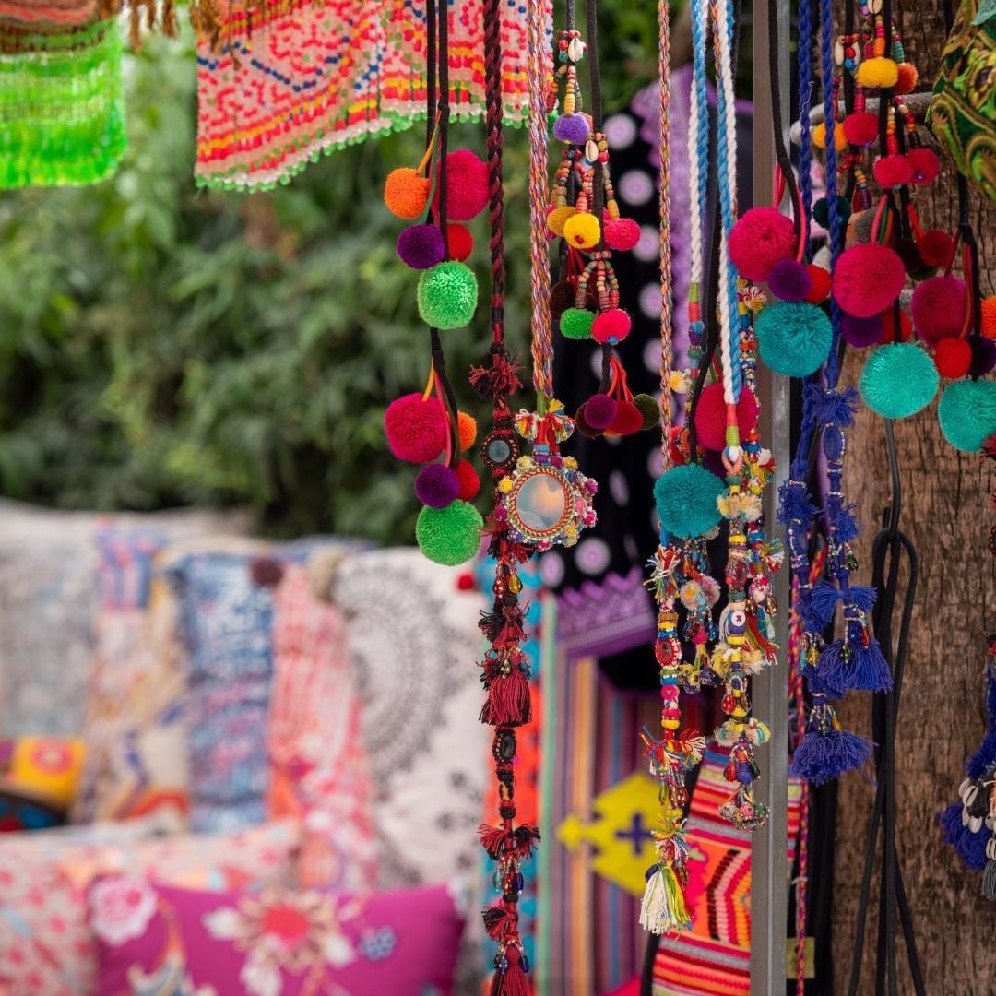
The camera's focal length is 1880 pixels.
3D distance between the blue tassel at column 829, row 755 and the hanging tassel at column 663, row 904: 13.7 centimeters
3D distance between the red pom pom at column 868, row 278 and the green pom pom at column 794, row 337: 5.5 centimeters
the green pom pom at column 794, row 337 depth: 111.4 centimeters
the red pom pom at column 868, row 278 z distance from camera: 109.8 centimeters
